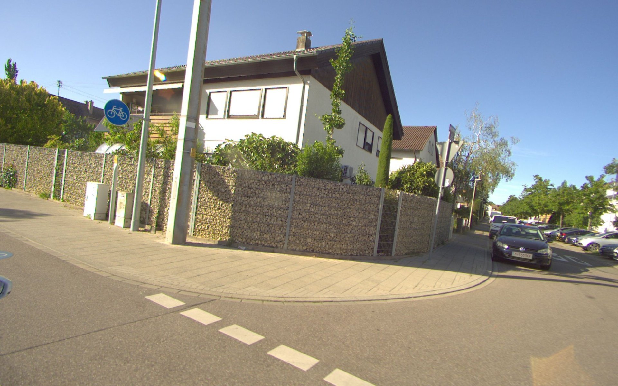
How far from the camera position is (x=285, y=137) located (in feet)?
41.5

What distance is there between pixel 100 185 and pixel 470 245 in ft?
53.3

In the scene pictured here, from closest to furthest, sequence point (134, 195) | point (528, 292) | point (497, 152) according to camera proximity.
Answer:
point (528, 292), point (134, 195), point (497, 152)

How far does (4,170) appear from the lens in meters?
14.0

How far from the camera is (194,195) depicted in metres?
8.16

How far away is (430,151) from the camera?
34.6 metres

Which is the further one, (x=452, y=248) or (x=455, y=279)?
(x=452, y=248)

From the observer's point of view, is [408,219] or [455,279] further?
[408,219]

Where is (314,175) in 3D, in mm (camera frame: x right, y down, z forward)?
(102, -640, 8015)

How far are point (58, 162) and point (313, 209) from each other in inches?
400

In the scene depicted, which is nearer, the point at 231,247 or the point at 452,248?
the point at 231,247

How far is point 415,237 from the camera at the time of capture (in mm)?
9785

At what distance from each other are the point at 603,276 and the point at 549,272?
298 cm

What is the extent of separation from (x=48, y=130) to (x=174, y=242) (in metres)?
28.1

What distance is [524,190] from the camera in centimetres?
7001

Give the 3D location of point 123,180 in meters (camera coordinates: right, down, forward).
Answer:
(-5.53, -0.59, 9.40)

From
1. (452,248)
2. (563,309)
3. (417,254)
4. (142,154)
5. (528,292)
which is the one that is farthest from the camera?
(452,248)

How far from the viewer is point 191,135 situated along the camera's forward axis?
7322 mm

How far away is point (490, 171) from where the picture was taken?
104 ft

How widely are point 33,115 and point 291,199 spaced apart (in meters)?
27.6

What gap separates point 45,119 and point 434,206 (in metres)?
30.2

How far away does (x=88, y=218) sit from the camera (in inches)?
365

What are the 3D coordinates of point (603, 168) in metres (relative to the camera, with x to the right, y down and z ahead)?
(22.39, -2.43, 24.25)
